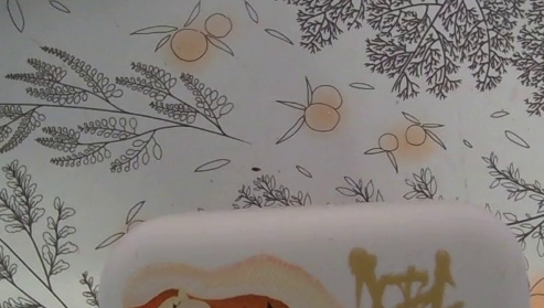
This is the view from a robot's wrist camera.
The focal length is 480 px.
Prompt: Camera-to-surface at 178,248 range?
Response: About 2.5 inches.

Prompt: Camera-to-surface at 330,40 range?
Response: About 6.0 inches.

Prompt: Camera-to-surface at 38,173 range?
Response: About 5.9 inches.

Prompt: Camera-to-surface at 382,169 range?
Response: About 5.8 inches.

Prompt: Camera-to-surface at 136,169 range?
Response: About 5.9 inches.

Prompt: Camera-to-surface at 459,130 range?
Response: About 5.8 inches.

